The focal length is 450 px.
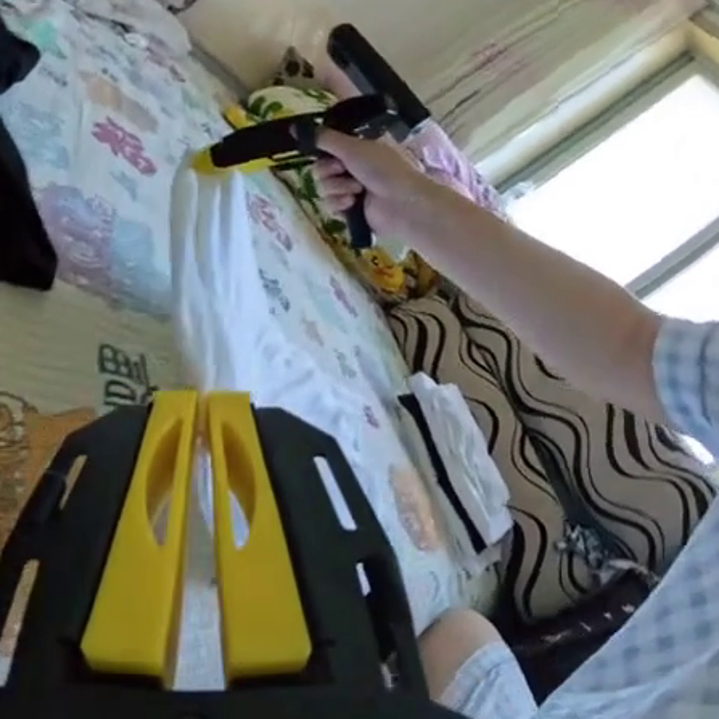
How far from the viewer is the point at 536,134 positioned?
179.1 cm

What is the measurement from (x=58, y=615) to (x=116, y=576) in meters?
0.012

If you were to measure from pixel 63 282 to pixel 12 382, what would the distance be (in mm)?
120

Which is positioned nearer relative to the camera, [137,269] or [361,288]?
[137,269]

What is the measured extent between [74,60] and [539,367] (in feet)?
4.263

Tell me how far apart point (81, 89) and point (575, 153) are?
1.966 m

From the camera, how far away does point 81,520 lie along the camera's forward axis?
68 millimetres

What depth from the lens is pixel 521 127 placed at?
1754mm

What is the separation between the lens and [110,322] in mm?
345

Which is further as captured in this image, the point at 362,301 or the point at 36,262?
the point at 362,301

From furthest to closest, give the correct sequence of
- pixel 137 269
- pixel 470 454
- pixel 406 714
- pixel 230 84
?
pixel 230 84 → pixel 470 454 → pixel 137 269 → pixel 406 714

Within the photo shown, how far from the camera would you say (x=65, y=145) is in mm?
424

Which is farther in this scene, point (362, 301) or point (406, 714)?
point (362, 301)

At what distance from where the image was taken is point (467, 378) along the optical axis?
1294 mm

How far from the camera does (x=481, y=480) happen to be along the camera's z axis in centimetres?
88.2

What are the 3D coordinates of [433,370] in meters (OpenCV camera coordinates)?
(0.214, 0.031, 1.323)

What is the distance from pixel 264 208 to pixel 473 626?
879 mm

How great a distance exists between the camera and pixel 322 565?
7.4 centimetres

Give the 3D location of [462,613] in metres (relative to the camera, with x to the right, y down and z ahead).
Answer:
(0.180, 0.375, 0.636)

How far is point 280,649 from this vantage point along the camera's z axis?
2.33 inches

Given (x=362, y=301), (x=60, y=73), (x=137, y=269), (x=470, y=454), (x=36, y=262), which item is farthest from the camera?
(x=362, y=301)

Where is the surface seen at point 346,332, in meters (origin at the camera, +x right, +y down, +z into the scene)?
(-0.025, -0.056, 0.944)

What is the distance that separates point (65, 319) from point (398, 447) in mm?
635
